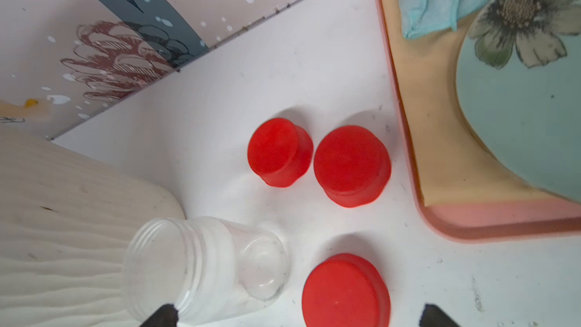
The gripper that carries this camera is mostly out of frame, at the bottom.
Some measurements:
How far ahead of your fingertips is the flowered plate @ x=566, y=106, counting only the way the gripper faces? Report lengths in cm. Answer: 13.1 cm
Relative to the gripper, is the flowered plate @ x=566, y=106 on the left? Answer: no
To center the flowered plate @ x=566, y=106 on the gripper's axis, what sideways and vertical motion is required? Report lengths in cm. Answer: 19.6 cm to the right / 3.8 cm up
